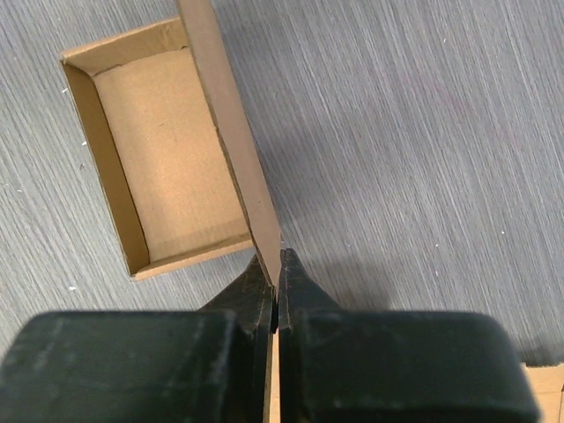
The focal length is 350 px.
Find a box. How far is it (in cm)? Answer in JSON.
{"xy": [159, 107], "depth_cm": 21.0}
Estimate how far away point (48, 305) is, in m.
0.223
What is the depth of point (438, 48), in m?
0.253
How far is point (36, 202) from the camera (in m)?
0.218
